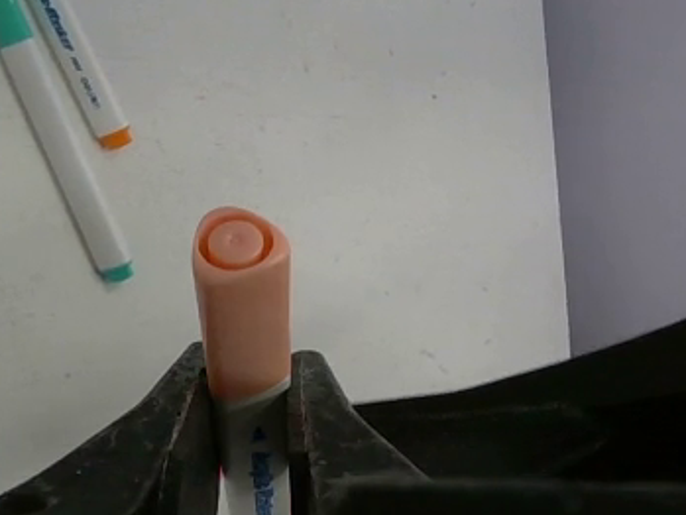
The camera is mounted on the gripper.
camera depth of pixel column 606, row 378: 178 millimeters
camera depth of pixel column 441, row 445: 194 millimeters
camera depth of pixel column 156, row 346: 311 millimeters
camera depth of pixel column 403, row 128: 466 millimeters
